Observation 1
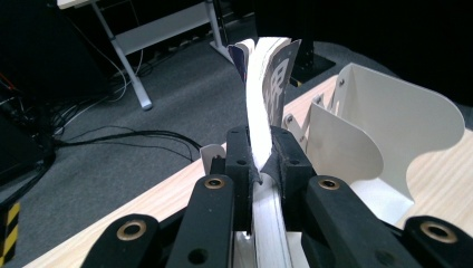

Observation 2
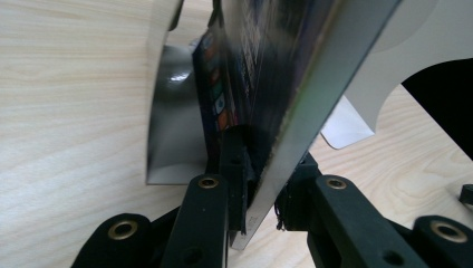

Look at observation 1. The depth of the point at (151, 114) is 1.7 m.
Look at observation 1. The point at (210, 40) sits 2.3 m from the camera.
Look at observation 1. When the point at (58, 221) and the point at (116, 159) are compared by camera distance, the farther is the point at (116, 159).
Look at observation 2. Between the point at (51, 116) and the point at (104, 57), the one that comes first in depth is the point at (51, 116).
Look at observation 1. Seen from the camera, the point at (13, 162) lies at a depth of 1.4 m.
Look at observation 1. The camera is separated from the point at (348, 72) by 0.3 m.
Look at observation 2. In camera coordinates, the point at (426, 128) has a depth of 0.4 m.
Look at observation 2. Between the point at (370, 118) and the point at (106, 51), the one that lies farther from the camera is the point at (370, 118).
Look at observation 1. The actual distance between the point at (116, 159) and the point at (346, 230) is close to 1.6 m.
